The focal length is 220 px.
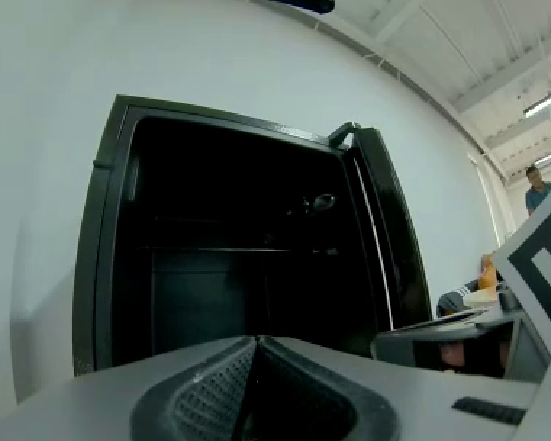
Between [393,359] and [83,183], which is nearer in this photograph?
[393,359]

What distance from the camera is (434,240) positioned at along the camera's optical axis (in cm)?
109.8

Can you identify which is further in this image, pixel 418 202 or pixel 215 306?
pixel 418 202

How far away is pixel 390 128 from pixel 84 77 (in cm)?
148.7

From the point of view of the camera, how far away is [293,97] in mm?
891

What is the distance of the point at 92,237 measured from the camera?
152 mm

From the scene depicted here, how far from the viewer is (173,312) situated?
43.9 centimetres

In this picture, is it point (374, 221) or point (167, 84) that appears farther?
point (167, 84)

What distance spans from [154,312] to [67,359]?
26.7cm

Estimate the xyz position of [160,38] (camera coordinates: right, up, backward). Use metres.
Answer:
(-0.453, 0.762, -0.681)

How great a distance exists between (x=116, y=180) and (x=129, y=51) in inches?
32.30

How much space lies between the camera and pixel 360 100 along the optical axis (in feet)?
3.712

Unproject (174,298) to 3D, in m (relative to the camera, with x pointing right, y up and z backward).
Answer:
(-0.230, -0.179, -0.451)

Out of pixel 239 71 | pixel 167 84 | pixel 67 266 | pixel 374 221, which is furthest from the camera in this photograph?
pixel 239 71

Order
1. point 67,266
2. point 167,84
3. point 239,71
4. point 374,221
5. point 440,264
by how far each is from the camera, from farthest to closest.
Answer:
point 440,264 > point 239,71 > point 167,84 > point 67,266 > point 374,221

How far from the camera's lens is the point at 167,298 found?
44.5 cm

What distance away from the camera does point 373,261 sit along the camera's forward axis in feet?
1.032

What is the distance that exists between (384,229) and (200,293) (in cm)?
40.5

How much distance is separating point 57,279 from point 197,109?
524mm

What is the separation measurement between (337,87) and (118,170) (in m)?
1.196

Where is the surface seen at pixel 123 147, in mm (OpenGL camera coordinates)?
(-176, 89, -217)

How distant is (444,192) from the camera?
1.312 meters

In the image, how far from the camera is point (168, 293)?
44.9 cm
